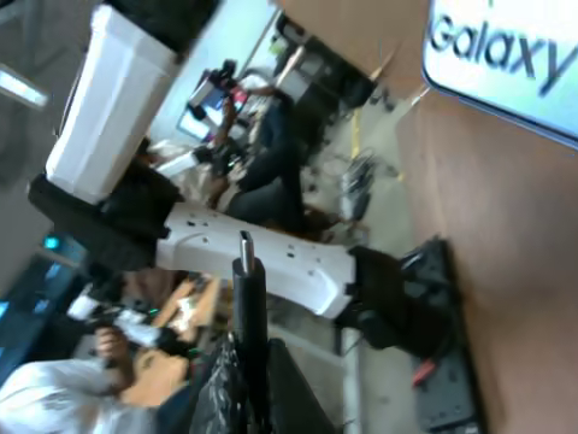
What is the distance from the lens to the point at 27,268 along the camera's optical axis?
387.4 centimetres

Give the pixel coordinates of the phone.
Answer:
[546, 60]

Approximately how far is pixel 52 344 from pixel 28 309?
43.4 centimetres

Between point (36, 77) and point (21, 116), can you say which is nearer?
point (36, 77)

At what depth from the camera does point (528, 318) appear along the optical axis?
42.7 cm

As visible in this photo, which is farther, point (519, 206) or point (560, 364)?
point (519, 206)

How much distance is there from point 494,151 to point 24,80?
382.3 centimetres

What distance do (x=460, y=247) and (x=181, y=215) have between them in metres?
0.397

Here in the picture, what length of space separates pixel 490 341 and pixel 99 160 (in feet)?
1.465

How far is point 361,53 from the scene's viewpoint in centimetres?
80.3

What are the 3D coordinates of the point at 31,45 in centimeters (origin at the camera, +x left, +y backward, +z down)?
(218.1, -313.4, -145.7)

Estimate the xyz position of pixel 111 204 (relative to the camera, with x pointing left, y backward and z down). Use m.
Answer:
(0.164, -0.348, -0.012)

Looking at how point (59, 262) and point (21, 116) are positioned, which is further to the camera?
point (59, 262)

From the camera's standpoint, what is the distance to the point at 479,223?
1.841 feet

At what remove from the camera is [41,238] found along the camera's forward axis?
393.8 cm

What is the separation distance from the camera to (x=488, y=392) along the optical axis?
1.379 ft

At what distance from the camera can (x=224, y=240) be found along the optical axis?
0.389 meters

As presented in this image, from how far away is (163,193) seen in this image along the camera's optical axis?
390 mm
